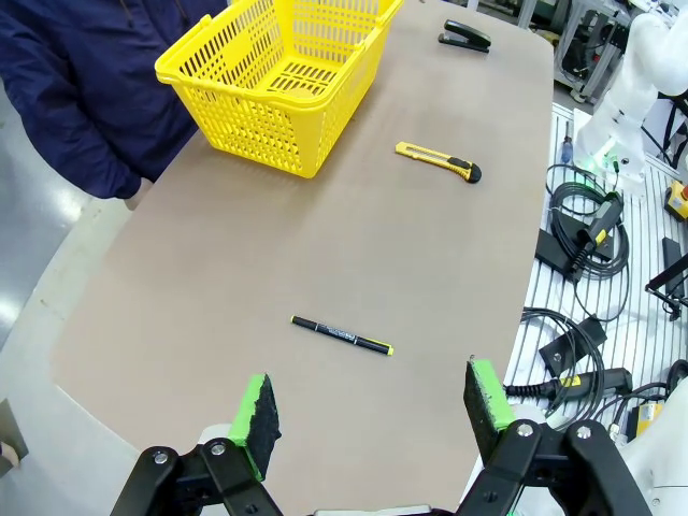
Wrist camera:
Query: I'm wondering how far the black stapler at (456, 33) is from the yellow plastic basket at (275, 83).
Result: 0.448 meters
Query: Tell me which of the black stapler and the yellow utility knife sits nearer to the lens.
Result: The yellow utility knife
